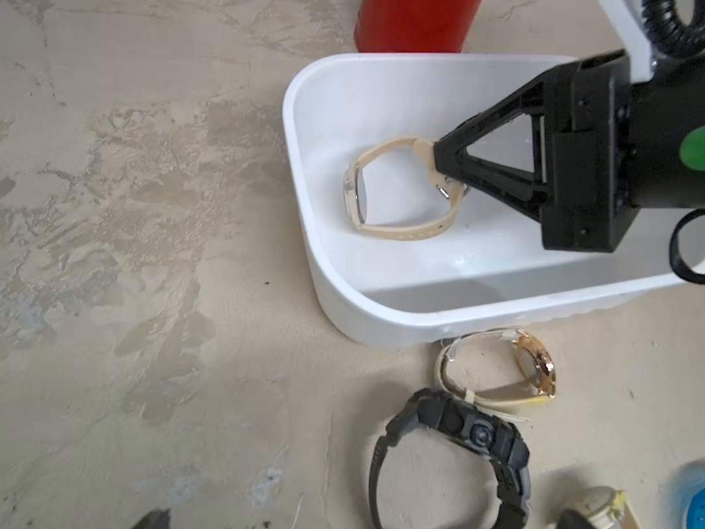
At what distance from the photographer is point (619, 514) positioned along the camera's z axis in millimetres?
193

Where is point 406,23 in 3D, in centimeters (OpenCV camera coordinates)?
(4.0, -16.6, 32.9)

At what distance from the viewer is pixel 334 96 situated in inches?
10.72

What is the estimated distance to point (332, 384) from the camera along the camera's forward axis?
0.758 ft

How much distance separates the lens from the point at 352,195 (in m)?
0.28

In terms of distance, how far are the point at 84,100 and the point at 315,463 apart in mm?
258

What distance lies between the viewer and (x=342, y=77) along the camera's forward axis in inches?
10.45

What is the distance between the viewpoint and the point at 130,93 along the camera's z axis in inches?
11.96

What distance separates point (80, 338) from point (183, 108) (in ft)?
0.52

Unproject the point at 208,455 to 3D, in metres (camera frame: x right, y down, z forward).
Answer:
(-0.067, 0.084, 0.206)

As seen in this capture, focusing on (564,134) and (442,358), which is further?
(442,358)

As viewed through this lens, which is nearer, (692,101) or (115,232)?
(692,101)

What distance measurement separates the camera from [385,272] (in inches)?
10.45

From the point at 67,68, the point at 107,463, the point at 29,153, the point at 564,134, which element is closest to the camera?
the point at 564,134

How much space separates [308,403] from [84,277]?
133 mm

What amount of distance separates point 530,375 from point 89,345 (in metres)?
0.23

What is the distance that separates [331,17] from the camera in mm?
383

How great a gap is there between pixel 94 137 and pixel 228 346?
0.513 feet

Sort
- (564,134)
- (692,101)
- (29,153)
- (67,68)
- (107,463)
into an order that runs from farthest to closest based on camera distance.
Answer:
(67,68) → (29,153) → (107,463) → (564,134) → (692,101)

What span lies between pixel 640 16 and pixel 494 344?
0.16 meters

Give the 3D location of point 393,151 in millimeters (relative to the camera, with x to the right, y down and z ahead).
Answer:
(28, -72, 303)

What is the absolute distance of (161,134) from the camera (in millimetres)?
291

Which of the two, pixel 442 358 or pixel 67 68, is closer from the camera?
pixel 442 358
